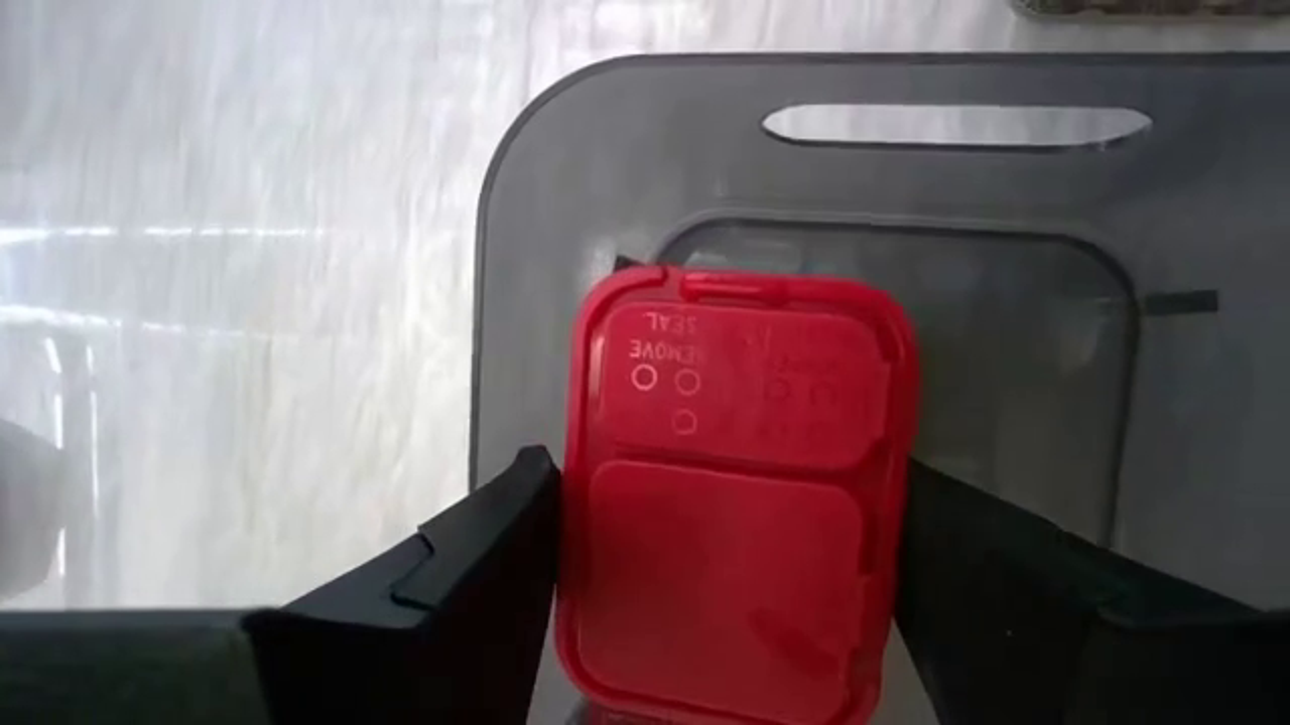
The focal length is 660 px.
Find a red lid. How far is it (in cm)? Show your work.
Position in the image: (746, 379)
Edges: (565, 487), (901, 510)
Size in pixels = sqrt((901 - 565)^2 + (510 - 487)^2) = 337 px
Physical size ≈ 4.7 cm
Distance = focal length * physical size / size in pixels = 660 * 4.7 / 337 = 9.2 cm
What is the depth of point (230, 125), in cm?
19.4
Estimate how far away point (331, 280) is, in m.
0.192
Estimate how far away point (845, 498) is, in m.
0.085
